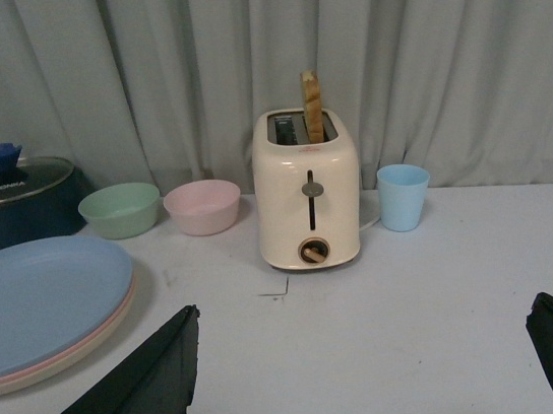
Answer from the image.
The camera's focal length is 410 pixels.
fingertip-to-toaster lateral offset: Left 2 centimeters
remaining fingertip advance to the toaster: 34 centimeters
